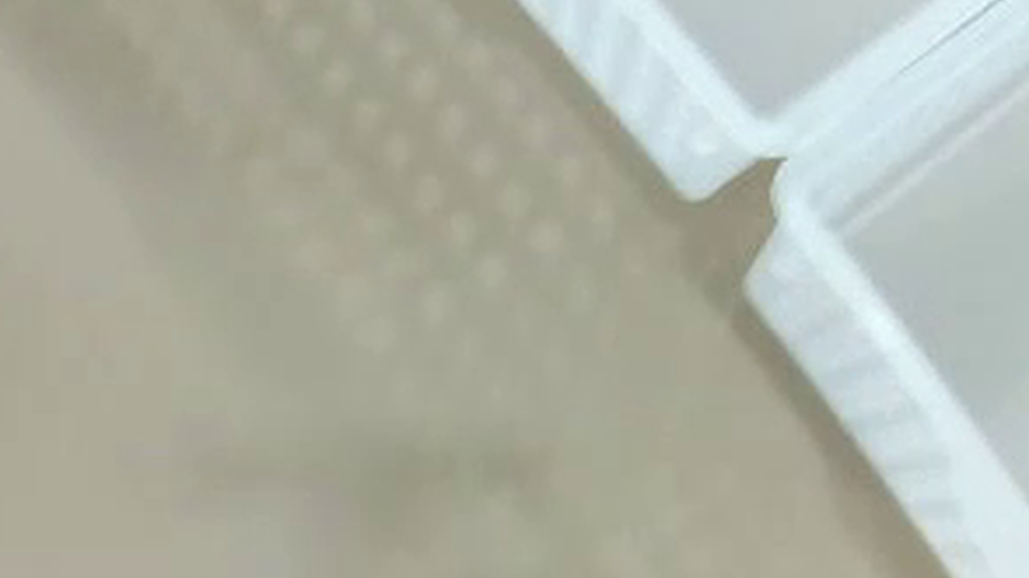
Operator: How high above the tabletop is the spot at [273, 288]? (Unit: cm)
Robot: roughly 0.0 cm
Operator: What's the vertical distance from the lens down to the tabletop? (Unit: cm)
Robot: roughly 29.1 cm
